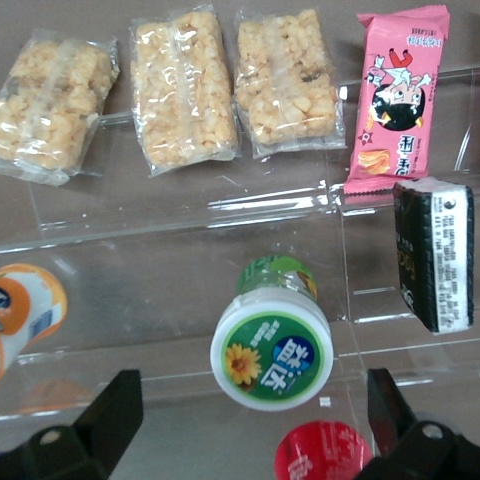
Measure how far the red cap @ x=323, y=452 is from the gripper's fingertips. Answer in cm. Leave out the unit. 5.9
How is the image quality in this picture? The image is somewhat soft and grainy, with bright reflections on the clear plastic.
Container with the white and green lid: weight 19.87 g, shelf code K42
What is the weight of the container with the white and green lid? 19.87 g
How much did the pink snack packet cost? Can't tell from the photo.
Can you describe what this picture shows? Packaged snacks, a white-lidded container and a few other small items sit on a grey surface with clear plastic dividers, with two black gripper fingers at the bottom.
